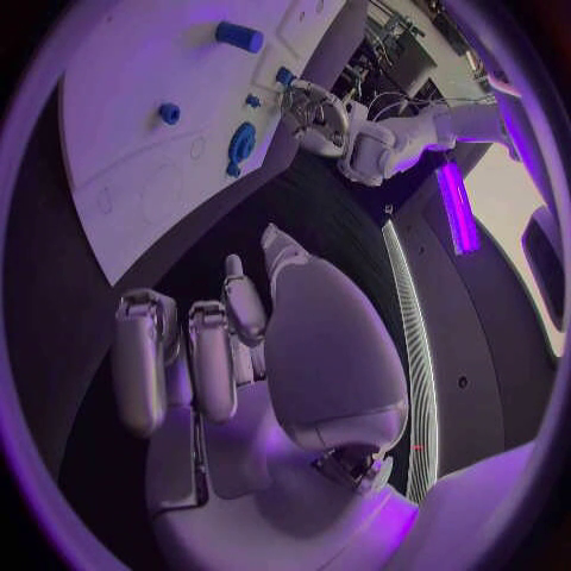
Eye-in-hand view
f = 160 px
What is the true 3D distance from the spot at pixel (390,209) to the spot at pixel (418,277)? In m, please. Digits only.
1.44
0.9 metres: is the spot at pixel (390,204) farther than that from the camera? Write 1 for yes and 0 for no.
1
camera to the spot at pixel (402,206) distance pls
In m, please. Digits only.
2.25
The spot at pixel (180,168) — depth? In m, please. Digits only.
0.14
